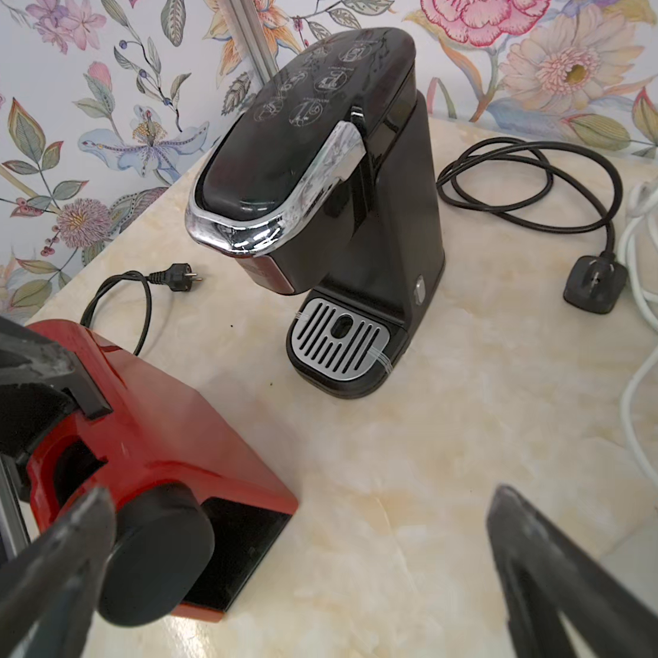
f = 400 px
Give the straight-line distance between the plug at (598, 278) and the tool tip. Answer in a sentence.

The straight-line distance between the gripper tips and the plug at (598, 278) is 37.2 centimetres.

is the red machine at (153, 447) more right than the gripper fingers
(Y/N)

N

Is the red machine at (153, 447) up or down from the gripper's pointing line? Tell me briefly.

It's down.

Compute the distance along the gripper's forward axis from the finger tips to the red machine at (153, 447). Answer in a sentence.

Along where the gripper points, the separation between its tips and the red machine at (153, 447) is 9.3 centimetres.

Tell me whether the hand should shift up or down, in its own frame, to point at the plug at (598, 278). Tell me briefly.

Move down.

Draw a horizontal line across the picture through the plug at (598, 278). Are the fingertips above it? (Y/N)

N.

